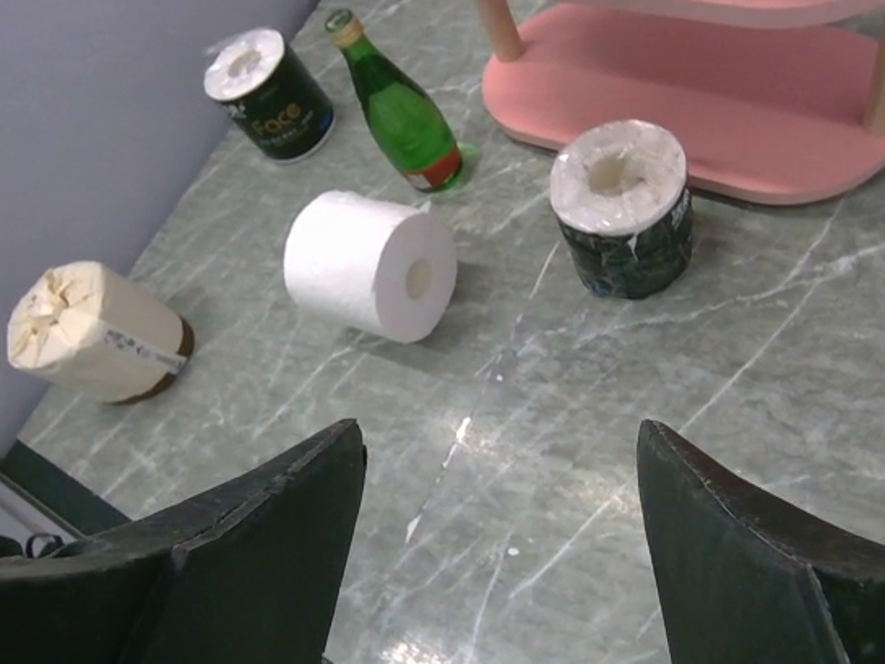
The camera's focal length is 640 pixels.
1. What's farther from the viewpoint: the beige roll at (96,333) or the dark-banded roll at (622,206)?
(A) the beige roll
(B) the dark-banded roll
A
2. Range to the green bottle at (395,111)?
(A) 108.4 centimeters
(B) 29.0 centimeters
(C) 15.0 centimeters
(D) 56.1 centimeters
D
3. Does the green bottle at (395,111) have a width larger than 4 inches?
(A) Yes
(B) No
B
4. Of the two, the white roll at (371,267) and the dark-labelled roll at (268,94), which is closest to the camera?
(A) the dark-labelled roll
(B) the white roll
B
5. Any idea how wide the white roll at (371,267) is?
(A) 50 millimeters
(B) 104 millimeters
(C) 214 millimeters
B
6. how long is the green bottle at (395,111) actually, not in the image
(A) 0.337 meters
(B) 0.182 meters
B
